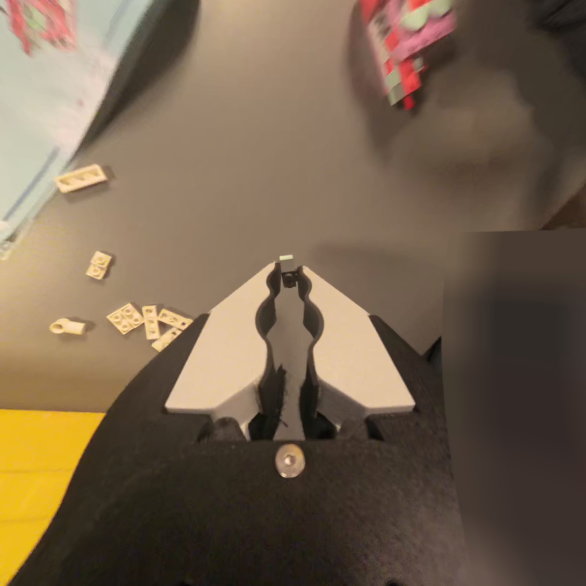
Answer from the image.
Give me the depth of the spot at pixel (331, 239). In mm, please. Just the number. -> 192
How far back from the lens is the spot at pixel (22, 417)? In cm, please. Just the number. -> 16.3
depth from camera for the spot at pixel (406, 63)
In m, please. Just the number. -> 0.142
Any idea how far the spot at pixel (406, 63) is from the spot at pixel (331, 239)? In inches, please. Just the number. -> 4.3
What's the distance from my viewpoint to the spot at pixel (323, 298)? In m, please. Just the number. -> 0.105
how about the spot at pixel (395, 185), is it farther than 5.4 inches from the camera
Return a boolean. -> True
